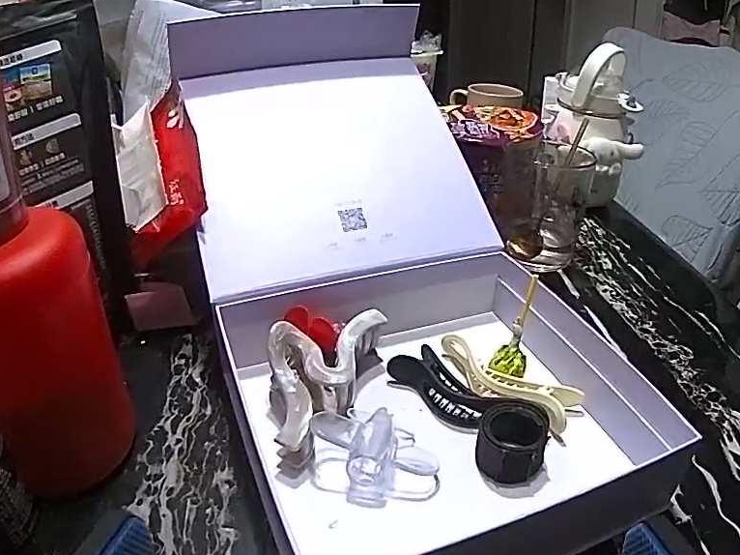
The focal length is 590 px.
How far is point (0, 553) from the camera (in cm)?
24.9
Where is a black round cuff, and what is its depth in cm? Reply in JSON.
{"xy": [513, 442], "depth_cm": 35.6}
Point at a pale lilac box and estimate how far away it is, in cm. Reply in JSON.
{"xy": [627, 476], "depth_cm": 26.9}
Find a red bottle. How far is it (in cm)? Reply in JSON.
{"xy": [38, 350], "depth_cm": 26.5}
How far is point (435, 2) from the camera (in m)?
3.406
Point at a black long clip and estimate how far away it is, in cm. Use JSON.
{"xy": [443, 394], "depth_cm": 37.2}
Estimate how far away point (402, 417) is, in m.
0.379
